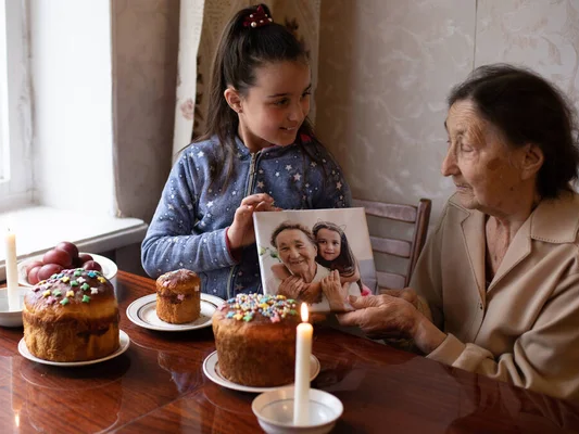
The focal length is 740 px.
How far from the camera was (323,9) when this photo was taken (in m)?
2.95

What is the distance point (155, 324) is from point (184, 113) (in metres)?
1.01

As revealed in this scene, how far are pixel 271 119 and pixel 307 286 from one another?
480 mm

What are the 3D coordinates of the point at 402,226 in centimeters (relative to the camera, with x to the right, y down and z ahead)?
(44, 4, 290)

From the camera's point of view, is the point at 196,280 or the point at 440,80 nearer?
the point at 196,280

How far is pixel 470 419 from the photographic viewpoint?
127cm

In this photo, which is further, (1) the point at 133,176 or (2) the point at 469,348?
(1) the point at 133,176

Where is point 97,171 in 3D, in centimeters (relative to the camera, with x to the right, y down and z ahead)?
(-64, -15, 247)

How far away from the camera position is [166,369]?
1444 millimetres

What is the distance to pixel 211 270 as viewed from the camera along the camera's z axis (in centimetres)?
196

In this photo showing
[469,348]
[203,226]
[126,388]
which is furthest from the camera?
[203,226]

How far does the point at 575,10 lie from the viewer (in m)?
2.39

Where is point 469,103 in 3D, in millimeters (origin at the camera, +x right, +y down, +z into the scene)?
(413, -260, 1694)

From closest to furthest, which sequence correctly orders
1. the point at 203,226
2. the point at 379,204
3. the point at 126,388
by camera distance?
the point at 126,388, the point at 203,226, the point at 379,204

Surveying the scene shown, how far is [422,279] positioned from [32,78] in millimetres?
1507

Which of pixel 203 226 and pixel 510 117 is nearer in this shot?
pixel 510 117

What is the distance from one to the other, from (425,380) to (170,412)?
1.60 ft

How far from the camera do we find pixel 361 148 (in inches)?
116

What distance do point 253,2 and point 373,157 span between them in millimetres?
761

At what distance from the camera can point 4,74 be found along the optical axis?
2481mm

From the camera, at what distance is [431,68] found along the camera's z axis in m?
2.72

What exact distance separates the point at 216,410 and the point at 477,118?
0.87 metres

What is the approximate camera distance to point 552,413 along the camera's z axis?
1.30 meters
